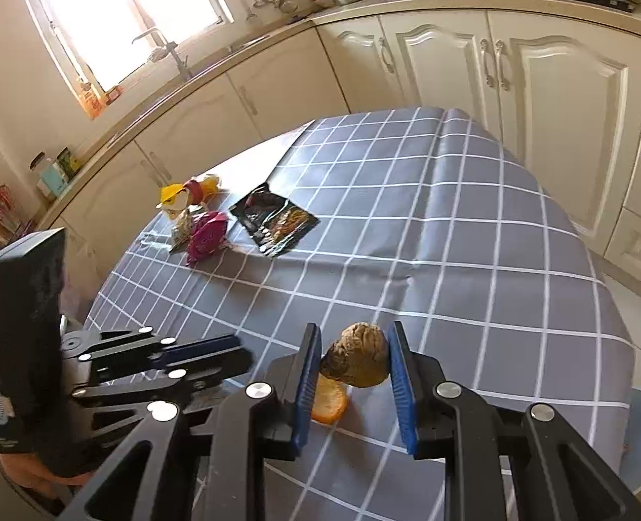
Operator: how far the point at 462,364 from the point at 363,378
Options: 69 millimeters | 110 millimeters
Robot: 69 millimeters
Operator: how far away is the point at 281,302 from the camera in this shot
Options: 135 millimeters | 395 millimeters | 231 millimeters | 673 millimeters
Robot: 231 millimeters
Operator: How far is the point at 567,134 from me, looking through this camera?
Options: 268 millimeters | 554 millimeters | 130 millimeters | 1143 millimeters
Robot: 554 millimeters
Operator: How much farther into the scene does the point at 462,364 lie than the point at 188,449?
Options: 121 millimeters | 81 millimeters | 55 millimeters | 37 millimeters
Robot: 81 millimeters
Operator: Is the distance from the camera to the point at 363,378 smaller than the distance from the camera to the point at 451,182?
Options: Yes | No
Robot: Yes
Operator: If I'm looking through this camera, how far away is the point at 514,13?
Options: 436 millimeters | 729 millimeters | 1221 millimeters | 2043 millimeters
Robot: 436 millimeters
Operator: Between the point at 188,449 and the point at 567,134, how far is it?
Options: 1810 millimeters | 889 millimeters | 436 millimeters | 214 millimeters
Robot: 889 millimeters
